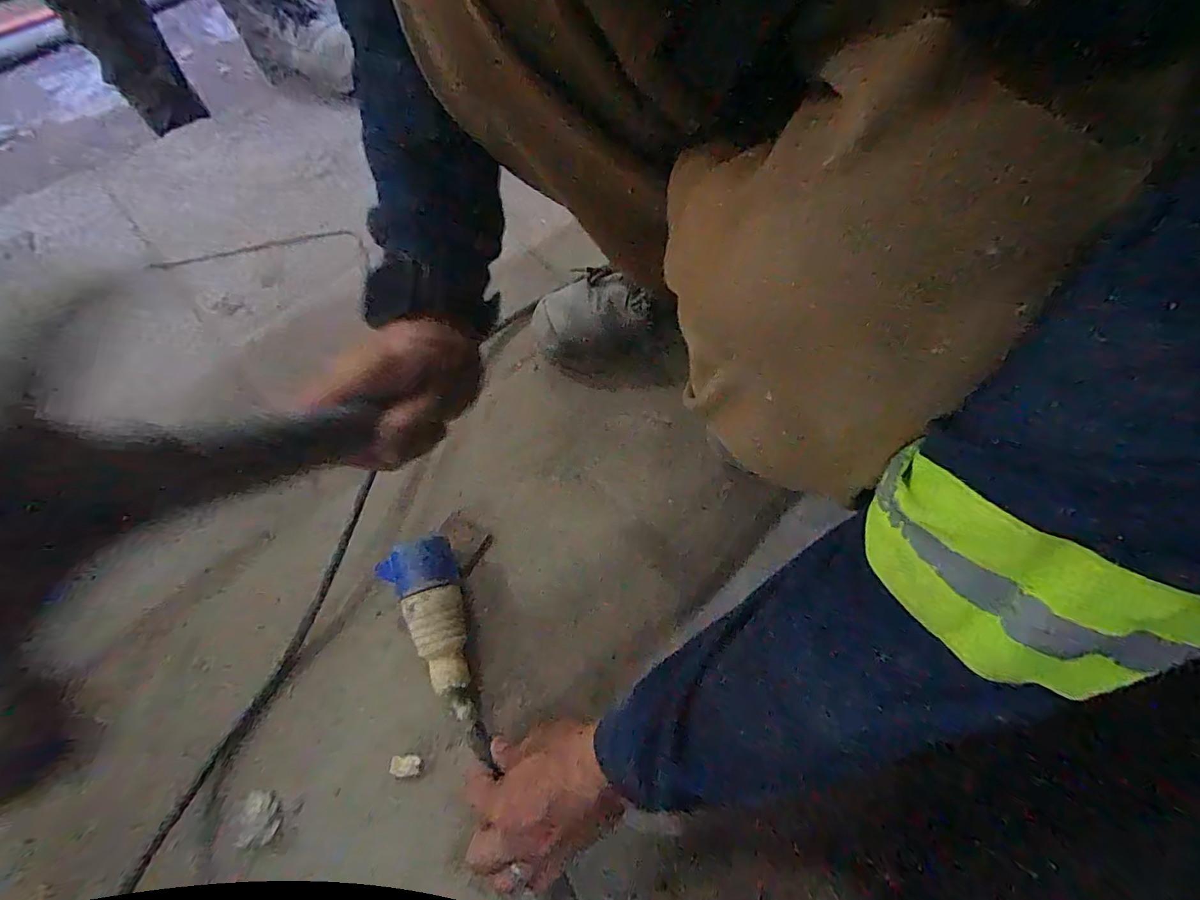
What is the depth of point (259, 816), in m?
0.384
